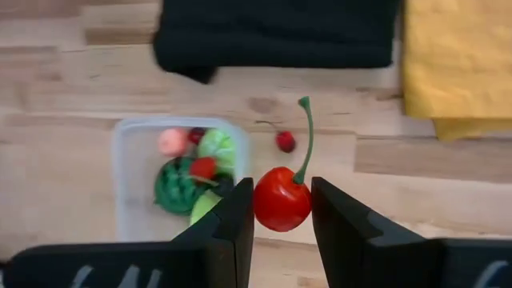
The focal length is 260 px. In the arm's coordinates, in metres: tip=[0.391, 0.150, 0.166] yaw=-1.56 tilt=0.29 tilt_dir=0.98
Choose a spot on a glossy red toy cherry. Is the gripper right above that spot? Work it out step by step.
Glossy red toy cherry: pixel (282, 198)
Spot straight below the gripper: (286, 188)
Offset right in the picture: about 0.000 m
Offset up in the picture: about 0.001 m
Picture right, in the arm's axes = (cos(yaw), sin(yaw)) = (cos(-1.56), sin(-1.56)) = (0.011, -1.000)
Picture up, in the arm's axes = (-sin(yaw), cos(yaw)) = (1.000, 0.011)
Move = offset right * picture right + offset up * picture up = 0.000 * (0.011, -1.000) + 0.001 * (1.000, 0.011) = (0.001, 0.000) m
Goal = tip + move = (0.391, 0.150) + (0.001, 0.000) = (0.392, 0.150) m
Length of the move = sqrt(0.001^2 + 0.000^2) = 0.001 m
Lined up (within 0.02 m)? 0.001 < 0.02, so yes
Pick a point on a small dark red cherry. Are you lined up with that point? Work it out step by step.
Small dark red cherry: pixel (286, 142)
Spot straight below the gripper: (286, 188)
Offset right in the picture: about -0.024 m
Offset up in the picture: about -0.011 m (measured parallel to the ground, though from here the point appears above the landing spot)
Picture right, in the arm's axes = (cos(yaw), sin(yaw)) = (cos(-1.56), sin(-1.56)) = (0.011, -1.000)
Picture up, in the arm's axes = (-sin(yaw), cos(yaw)) = (1.000, 0.011)
Move = offset right * picture right + offset up * picture up = -0.024 * (0.011, -1.000) + (-0.011) * (1.000, 0.011) = (-0.011, 0.024) m
Goal = tip + move = (0.391, 0.150) + (-0.011, 0.024) = (0.380, 0.174) m
Length of the move = sqrt((-0.011)^2 + 0.024^2) = 0.026 m
Lined up (within 0.02 m)? 0.026 >= 0.02, so no
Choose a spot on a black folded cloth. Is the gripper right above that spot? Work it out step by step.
Black folded cloth: pixel (276, 33)
Spot straight below the gripper: (286, 188)
Offset right in the picture: about -0.035 m
Offset up in the picture: about 0.096 m
Picture right, in the arm's axes = (cos(yaw), sin(yaw)) = (cos(-1.56), sin(-1.56)) = (0.011, -1.000)
Picture up, in the arm's axes = (-sin(yaw), cos(yaw)) = (1.000, 0.011)
Move = offset right * picture right + offset up * picture up = -0.035 * (0.011, -1.000) + 0.096 * (1.000, 0.011) = (0.096, 0.036) m
Goal = tip + move = (0.391, 0.150) + (0.096, 0.036) = (0.487, 0.186) m
Length of the move = sqrt(0.096^2 + 0.036^2) = 0.103 m
Lined up (within 0.02 m)? 0.103 >= 0.02, so no
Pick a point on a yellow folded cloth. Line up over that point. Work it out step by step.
Yellow folded cloth: pixel (460, 59)
Spot straight below the gripper: (286, 188)
Offset right in the picture: about 0.130 m
Offset up in the picture: about 0.069 m
Picture right, in the arm's axes = (cos(yaw), sin(yaw)) = (cos(-1.56), sin(-1.56)) = (0.011, -1.000)
Picture up, in the arm's axes = (-sin(yaw), cos(yaw)) = (1.000, 0.011)
Move = offset right * picture right + offset up * picture up = 0.130 * (0.011, -1.000) + 0.069 * (1.000, 0.011) = (0.070, -0.129) m
Goal = tip + move = (0.391, 0.150) + (0.070, -0.129) = (0.461, 0.021) m
Length of the move = sqrt(0.070^2 + (-0.129)^2) = 0.147 m
Lined up before moving (within 0.02 m)? 0.147 >= 0.02, so no
